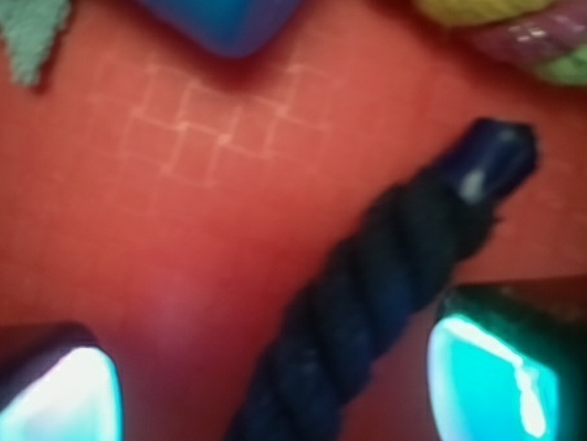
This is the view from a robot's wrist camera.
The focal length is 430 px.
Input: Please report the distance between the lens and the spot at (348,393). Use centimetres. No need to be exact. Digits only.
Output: 7
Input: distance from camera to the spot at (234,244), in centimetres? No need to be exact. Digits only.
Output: 8
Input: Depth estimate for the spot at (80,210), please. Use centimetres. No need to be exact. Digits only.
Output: 8
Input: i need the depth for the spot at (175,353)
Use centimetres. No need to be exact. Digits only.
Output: 8
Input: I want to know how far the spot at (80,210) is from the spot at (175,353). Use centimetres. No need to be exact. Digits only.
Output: 3
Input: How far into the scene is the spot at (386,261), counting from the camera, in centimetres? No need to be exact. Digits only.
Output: 6
